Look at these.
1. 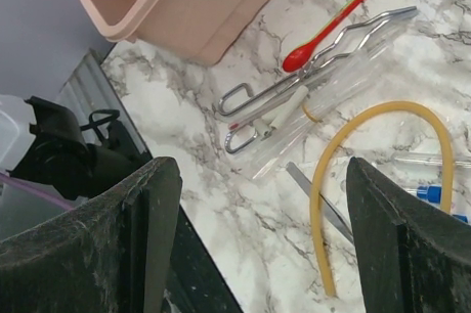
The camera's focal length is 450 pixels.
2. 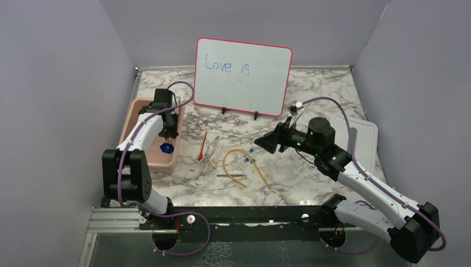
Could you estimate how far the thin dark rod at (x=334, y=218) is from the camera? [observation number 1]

About 37.0 centimetres

